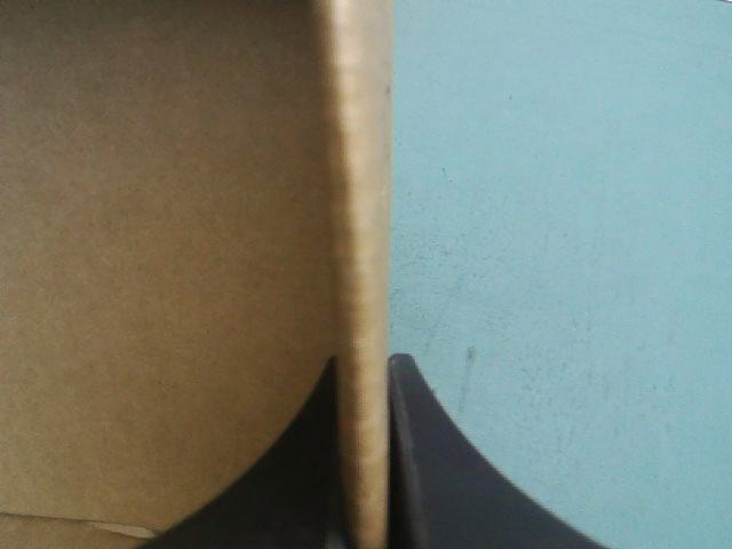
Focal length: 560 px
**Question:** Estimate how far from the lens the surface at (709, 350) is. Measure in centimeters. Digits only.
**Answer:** 41.1

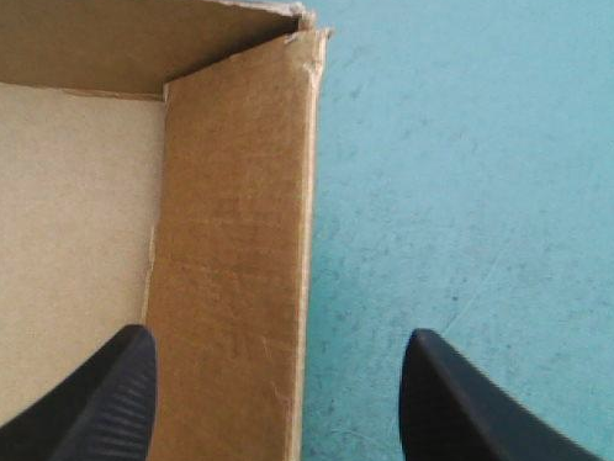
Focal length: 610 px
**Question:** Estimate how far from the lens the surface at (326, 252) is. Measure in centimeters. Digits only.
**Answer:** 27.6

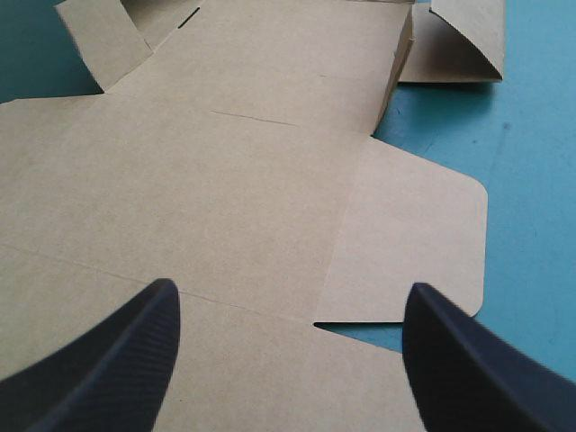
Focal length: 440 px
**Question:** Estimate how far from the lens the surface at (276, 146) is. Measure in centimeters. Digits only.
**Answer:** 39.9

